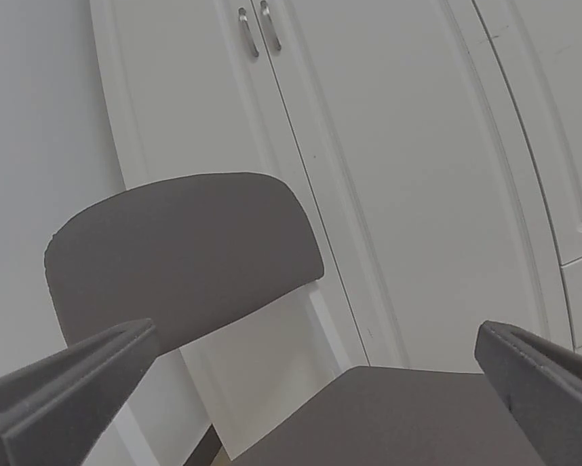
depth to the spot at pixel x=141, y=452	37 cm.
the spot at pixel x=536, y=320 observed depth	59 cm.
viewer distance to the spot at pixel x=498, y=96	52 cm.
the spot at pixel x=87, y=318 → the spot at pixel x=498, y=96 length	69 cm.
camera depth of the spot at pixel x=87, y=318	36 cm.
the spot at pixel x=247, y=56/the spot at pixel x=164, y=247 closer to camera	The spot at pixel x=164, y=247.
